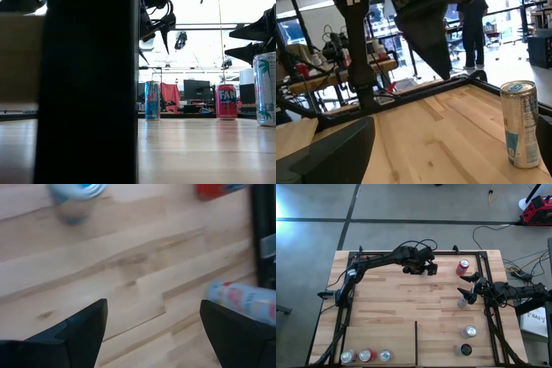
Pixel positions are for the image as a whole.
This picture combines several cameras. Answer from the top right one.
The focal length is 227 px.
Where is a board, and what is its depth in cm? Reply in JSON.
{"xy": [456, 126], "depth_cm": 55.0}
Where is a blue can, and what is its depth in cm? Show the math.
Location: (521, 125)
Edge pixels: (517, 80), (524, 167)
Size in the image = sqrt((524 - 517)^2 + (167 - 80)^2) = 87 px
Actual size: about 14.0 cm
Depth = focal length * actual size / size in the image = 227 * 14.0 / 87 = 36.5 cm
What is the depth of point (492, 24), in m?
4.505
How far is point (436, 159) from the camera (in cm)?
43.9
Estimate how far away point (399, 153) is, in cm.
48.5
